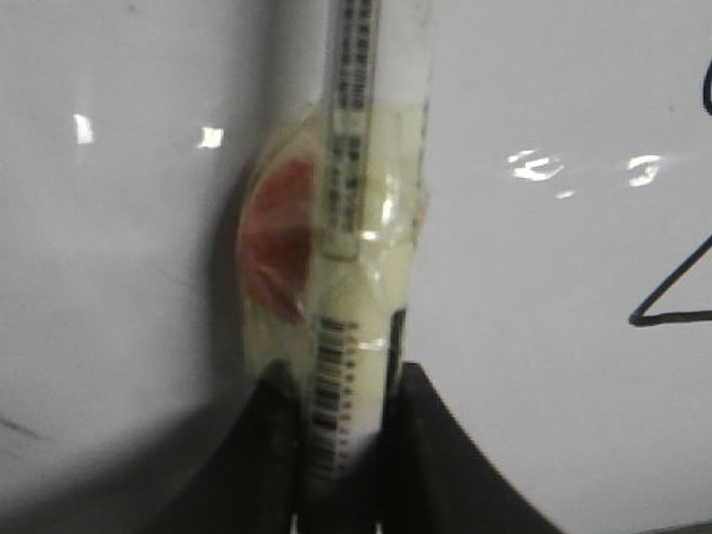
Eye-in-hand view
How far away from the viewer does the surface at (120, 510) sit in mm? -> roughly 128 mm
How far away from the viewer does the surface at (490, 140) sit in mm? -> roughly 137 mm
How far away from the viewer does the surface at (245, 346) sit in mm? -> roughly 112 mm
How far away from the viewer does the surface at (210, 521) sit in mm? -> roughly 71 mm
How far away from the viewer does the surface at (221, 231) sit in mm? -> roughly 119 mm
How far away from the viewer does the surface at (632, 258) sit in mm? -> roughly 162 mm
If I'm looking through this camera, how far away is the surface at (284, 134) in mm? -> roughly 113 mm
